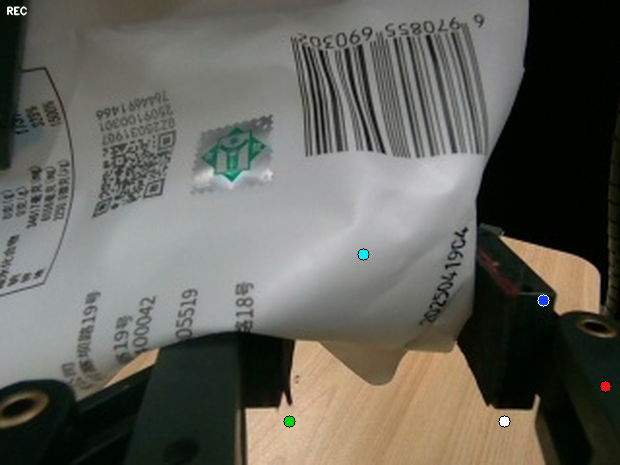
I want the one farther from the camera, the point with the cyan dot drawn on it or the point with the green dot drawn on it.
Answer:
That would be the point with the green dot drawn on it.
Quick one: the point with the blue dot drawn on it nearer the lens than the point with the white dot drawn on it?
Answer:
yes
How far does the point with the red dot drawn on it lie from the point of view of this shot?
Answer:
Roughly 2.1 inches.
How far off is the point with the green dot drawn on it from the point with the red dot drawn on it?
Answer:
Around 7.5 inches, point to point.
